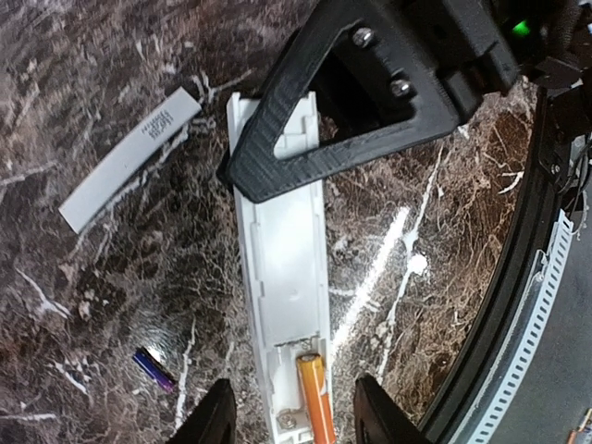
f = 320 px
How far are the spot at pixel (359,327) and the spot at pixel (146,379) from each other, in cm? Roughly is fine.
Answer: 19 cm
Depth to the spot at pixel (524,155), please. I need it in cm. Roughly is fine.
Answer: 30 cm
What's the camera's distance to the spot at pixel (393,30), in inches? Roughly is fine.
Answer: 3 in
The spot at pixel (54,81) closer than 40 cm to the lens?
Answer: Yes
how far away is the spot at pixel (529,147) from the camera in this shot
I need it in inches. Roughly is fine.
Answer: 12 in
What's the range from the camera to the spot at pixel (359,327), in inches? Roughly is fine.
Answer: 10 in
